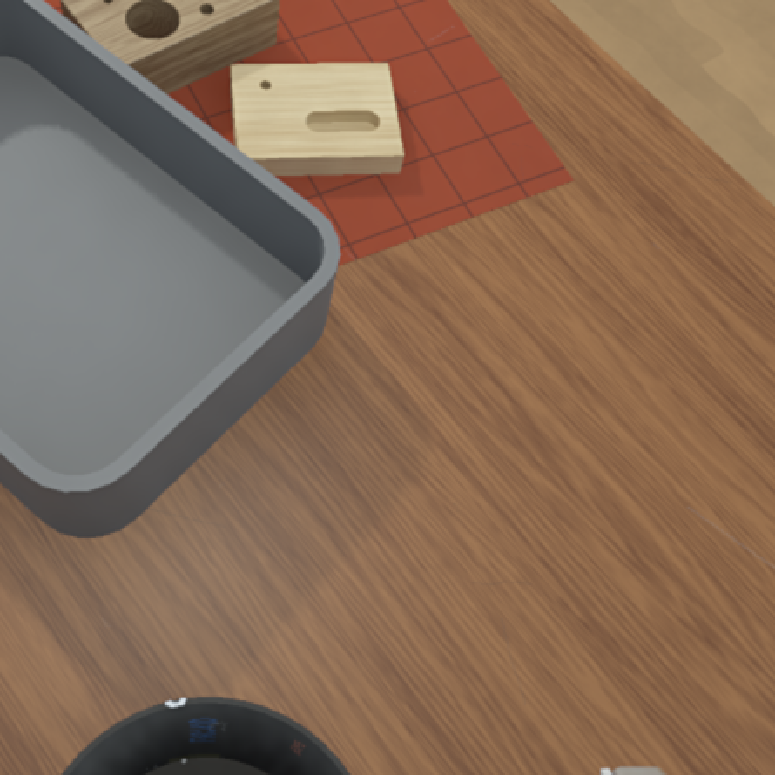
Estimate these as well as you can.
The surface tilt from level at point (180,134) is 90 degrees.
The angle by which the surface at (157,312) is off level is 0 degrees.
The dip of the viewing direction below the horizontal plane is 61 degrees.
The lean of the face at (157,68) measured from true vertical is 0 degrees.
